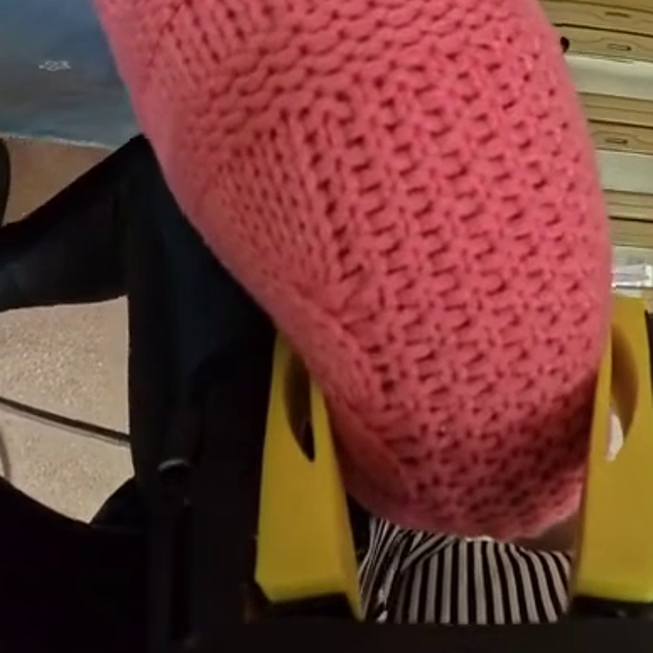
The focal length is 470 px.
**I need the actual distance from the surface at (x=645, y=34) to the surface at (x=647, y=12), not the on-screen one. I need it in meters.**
0.099

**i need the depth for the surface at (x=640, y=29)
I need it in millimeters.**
1279

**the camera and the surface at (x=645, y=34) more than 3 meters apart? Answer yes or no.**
no

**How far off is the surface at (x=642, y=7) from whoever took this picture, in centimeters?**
125.6

